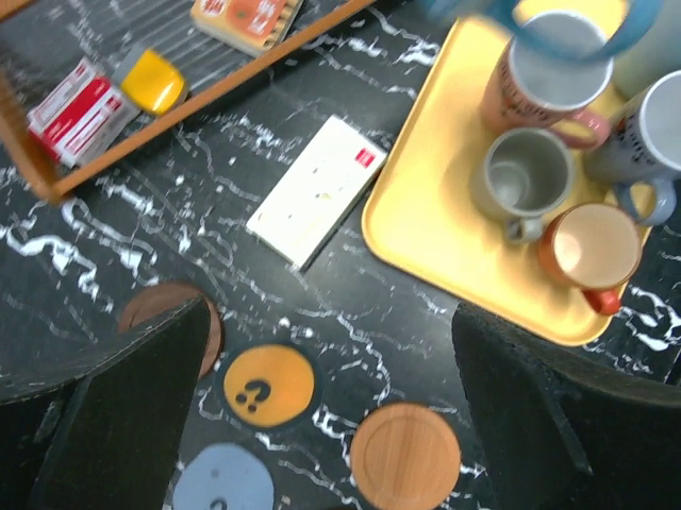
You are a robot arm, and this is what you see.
Query: Relative to where the hand is now, is the small notebook at (251, 26) left or right? Return JSON.
Result: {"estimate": "left"}
Query: How far left/right must the TCP travel to sit in line with the small orange coaster at (405, 452), in centimetres? Return JSON. Positive means right.
Result: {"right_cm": 6.1}
Query: Is the orange-brown cup to the gripper's left or to its right? Return JSON.
Result: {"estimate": "right"}
Query: By how much should the gripper move forward to bring its tips level with the small orange coaster at (405, 452), in centimetres? Return JSON.
Result: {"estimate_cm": 1.5}
Query: Depth reading at the small notebook at (251, 26), in centimetres? Return JSON.
Result: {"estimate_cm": 35.4}
Query: Estimate how much forward motion is left before the fingertips draw even with the orange-brown cup. Give it in centimetres. Return JSON.
Result: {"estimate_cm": 13.5}
